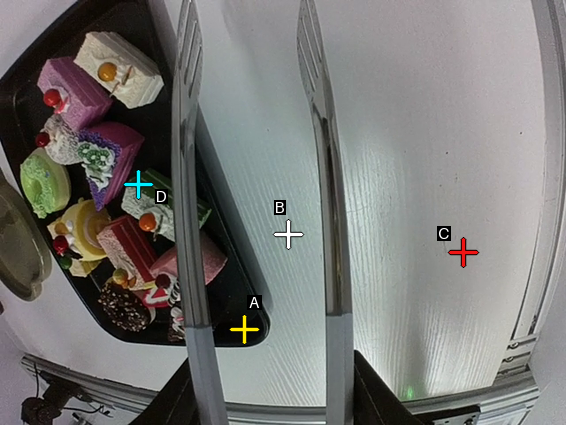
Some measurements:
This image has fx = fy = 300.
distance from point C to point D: 263mm
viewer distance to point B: 241mm
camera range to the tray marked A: 291mm
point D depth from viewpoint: 213mm
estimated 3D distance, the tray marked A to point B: 120mm
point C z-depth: 216mm
